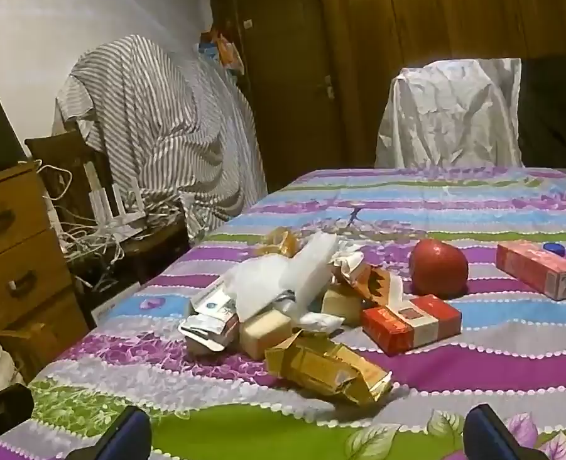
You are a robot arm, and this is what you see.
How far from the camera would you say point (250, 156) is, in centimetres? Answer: 227.5 centimetres
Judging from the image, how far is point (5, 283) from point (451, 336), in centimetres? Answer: 104.7 centimetres
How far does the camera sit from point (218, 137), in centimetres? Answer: 189.9 centimetres
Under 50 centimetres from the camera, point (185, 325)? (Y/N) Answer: Y
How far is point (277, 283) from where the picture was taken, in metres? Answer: 0.409 metres
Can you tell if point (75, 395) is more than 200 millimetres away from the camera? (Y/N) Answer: Y
